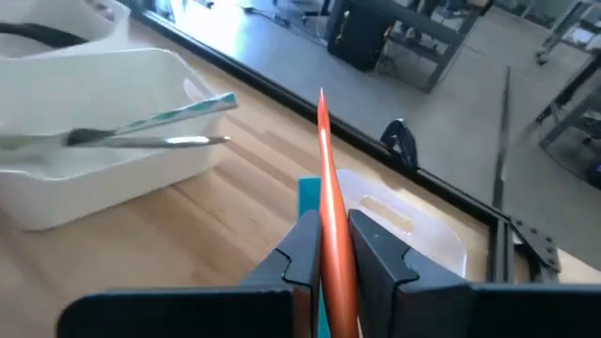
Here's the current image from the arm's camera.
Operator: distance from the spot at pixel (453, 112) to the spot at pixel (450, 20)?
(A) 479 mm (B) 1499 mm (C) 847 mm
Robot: C
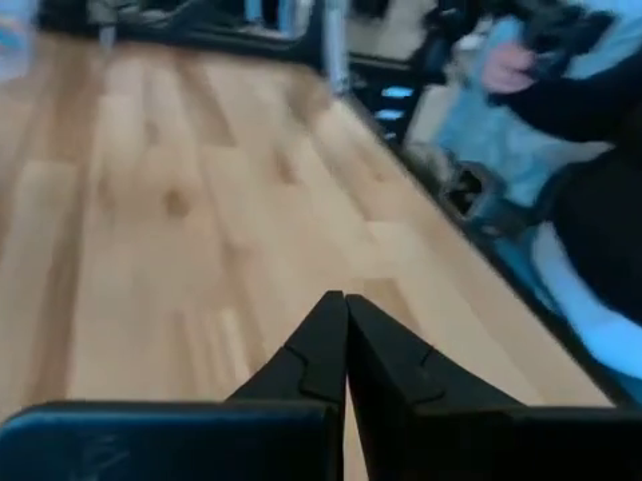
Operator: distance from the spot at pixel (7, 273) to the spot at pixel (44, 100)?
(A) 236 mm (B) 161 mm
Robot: A
